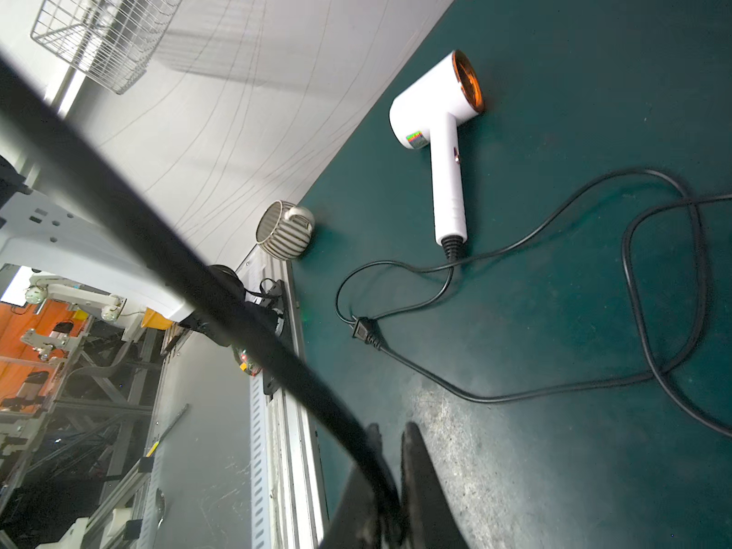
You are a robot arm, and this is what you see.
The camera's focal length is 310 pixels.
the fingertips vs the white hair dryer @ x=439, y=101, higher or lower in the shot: lower
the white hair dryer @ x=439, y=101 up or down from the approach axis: up
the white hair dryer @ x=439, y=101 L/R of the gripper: right
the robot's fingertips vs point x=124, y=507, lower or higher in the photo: higher
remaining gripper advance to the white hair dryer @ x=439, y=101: 38 cm
